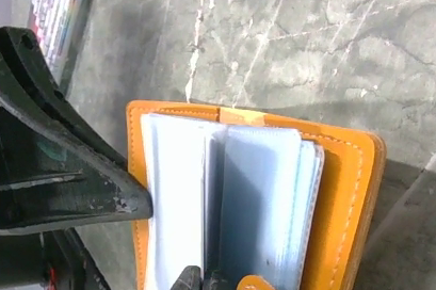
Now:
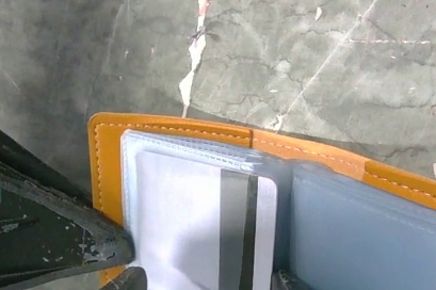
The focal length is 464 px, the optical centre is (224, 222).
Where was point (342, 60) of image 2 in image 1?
[263, 55]
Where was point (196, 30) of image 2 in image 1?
[194, 46]
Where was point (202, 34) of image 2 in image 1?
[196, 49]
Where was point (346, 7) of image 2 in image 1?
[265, 15]
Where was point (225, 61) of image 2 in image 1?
[207, 67]
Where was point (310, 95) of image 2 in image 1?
[248, 85]
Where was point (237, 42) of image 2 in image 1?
[213, 51]
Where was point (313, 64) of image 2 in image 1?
[249, 61]
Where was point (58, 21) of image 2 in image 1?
[132, 53]
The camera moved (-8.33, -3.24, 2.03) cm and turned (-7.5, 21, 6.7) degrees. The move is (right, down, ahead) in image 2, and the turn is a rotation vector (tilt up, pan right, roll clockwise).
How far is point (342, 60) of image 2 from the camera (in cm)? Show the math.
Match in image 1: (263, 55)
Lens distortion: small
Without the rotation = (263, 55) rotated by (7.5, -21, -6.7) degrees = (60, -21)
Shift in x = 60 - 342 = -282 px
Pixels from centre = 60 - 224 = -164 px
Depth = (focal length * move right - pixels from centre * move ahead) / shift = (464 * (-8.33) - (-164) * 2.03) / (-282) = (-3865.12 - (-332.92)) / (-282) = -3532.2 / (-282) = 12.5 cm
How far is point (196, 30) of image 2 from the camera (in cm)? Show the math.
Match in image 1: (194, 46)
Lens distortion: small
Without the rotation = (194, 46) rotated by (7.5, -21, -6.7) degrees = (-27, -36)
Shift in x = -27 - 196 = -223 px
Pixels from centre = -27 - 224 = -251 px
Depth = (focal length * move right - pixels from centre * move ahead) / shift = (464 * (-8.33) - (-251) * 2.03) / (-223) = (-3865.12 - (-509.53)) / (-223) = -3355.59 / (-223) = 15.0 cm
